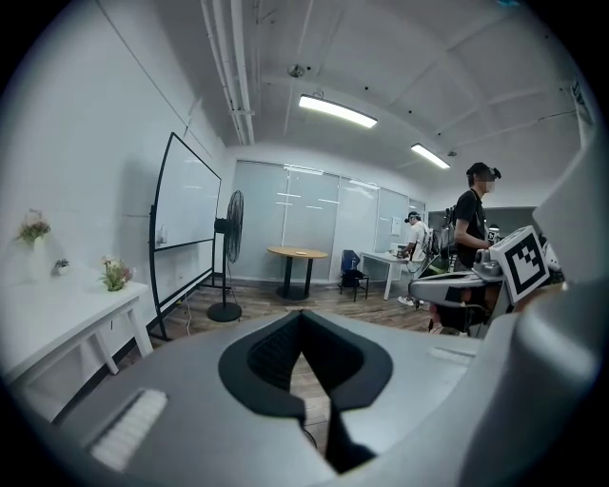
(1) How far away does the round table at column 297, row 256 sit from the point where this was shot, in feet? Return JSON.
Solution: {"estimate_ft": 6.3}
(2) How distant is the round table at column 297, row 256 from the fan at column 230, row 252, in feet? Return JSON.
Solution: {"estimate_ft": 2.8}
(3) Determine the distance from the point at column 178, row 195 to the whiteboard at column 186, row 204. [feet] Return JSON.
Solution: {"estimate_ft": 0.5}
